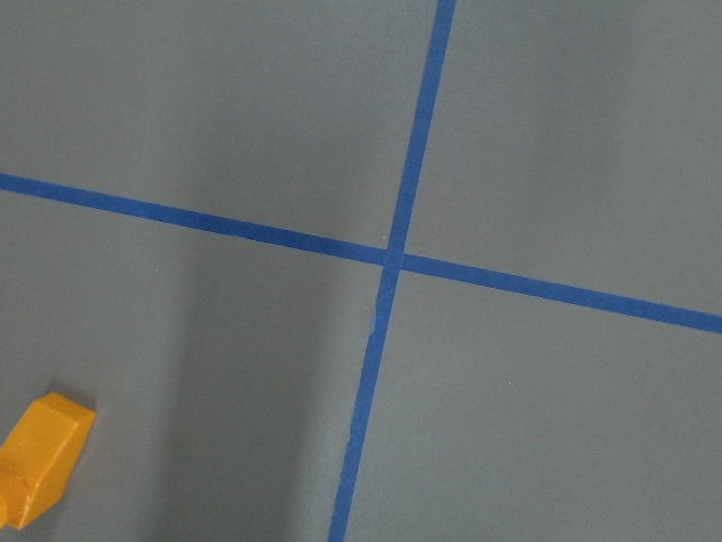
How far does the camera sit from the spot at pixel [209, 339] (meters)? Just the number. 0.326
Is the spot at pixel [182, 468] at less than 0.63 meters from the camera? Answer yes or no. Yes.
camera to the spot at pixel [701, 347] distance pls
[meters] Just the number. 0.308
